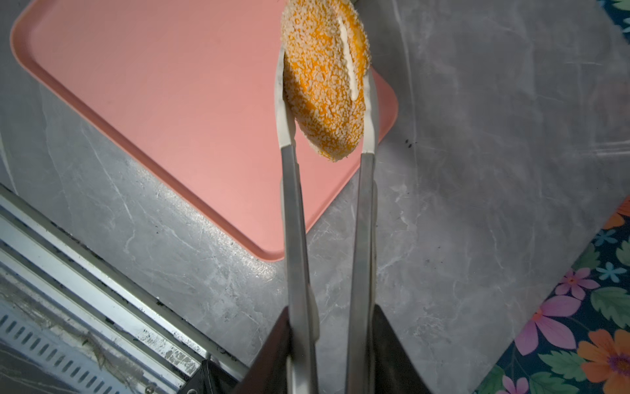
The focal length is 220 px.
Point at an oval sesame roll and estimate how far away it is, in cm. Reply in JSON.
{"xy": [324, 77], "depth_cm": 11.8}
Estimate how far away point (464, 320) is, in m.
0.341
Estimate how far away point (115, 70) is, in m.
0.260
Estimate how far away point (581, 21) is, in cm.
33.0
